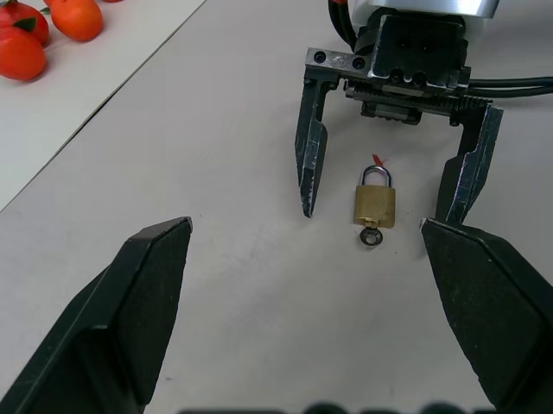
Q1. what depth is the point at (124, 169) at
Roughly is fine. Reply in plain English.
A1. The point at (124, 169) sits about 24 cm away.

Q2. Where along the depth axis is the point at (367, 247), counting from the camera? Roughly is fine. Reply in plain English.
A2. Its depth is about 19 cm.

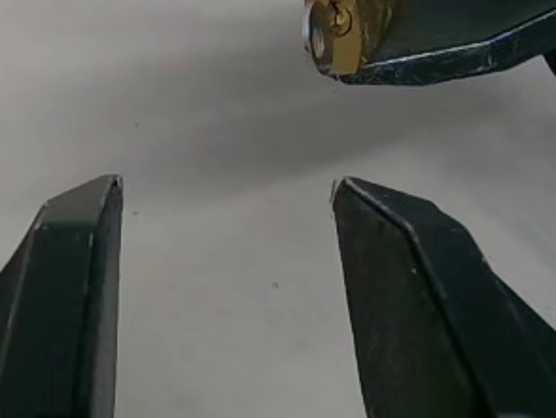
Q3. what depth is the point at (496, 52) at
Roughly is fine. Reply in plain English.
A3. The point at (496, 52) sits about 15 cm away.

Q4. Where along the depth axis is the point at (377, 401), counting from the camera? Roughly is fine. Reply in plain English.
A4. Its depth is about 9 cm.

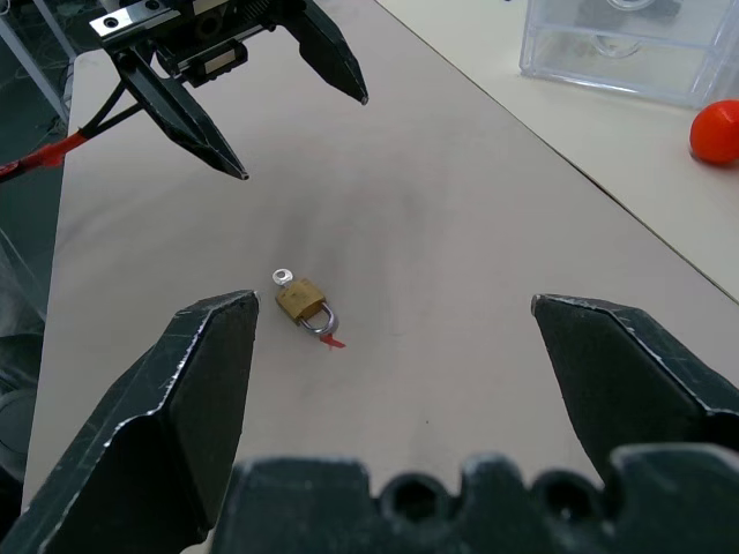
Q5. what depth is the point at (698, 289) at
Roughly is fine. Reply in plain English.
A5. The point at (698, 289) sits about 27 cm away.

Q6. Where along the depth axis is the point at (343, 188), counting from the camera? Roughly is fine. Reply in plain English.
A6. Its depth is about 35 cm.

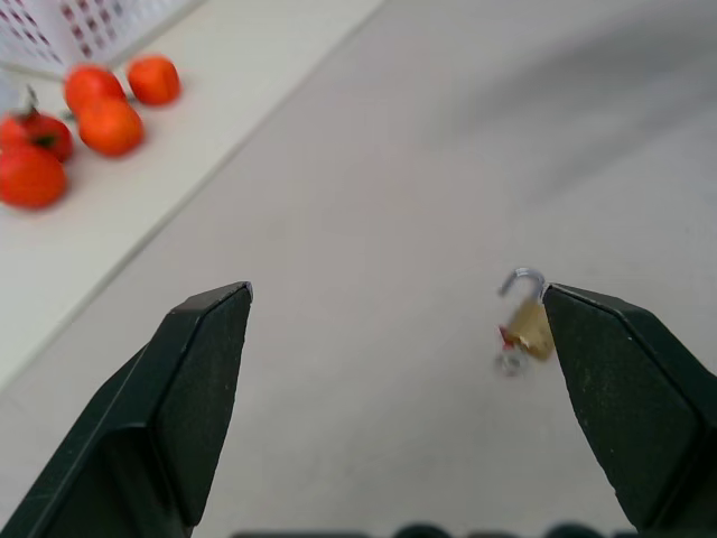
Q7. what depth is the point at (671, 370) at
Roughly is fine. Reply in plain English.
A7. The point at (671, 370) sits about 6 cm away.

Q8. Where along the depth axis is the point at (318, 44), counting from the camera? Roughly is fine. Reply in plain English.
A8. Its depth is about 37 cm.

